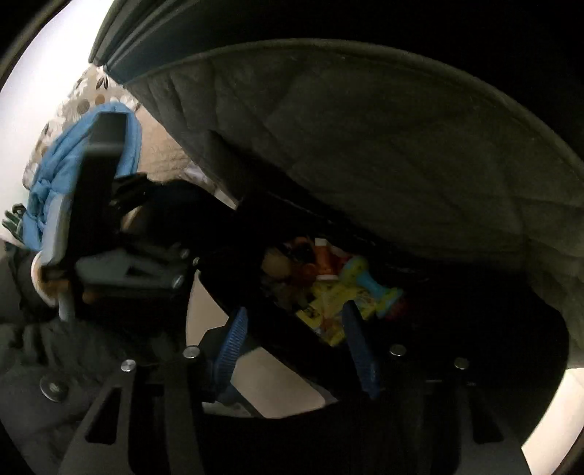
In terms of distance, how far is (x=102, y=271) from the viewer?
91 mm

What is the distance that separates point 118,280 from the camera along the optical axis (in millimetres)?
97

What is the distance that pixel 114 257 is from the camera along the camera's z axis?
0.097m

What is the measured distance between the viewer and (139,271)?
0.108 m

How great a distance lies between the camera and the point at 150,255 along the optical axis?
0.383 ft

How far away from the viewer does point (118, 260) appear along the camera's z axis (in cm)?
9.9

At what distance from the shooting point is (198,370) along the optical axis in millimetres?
74
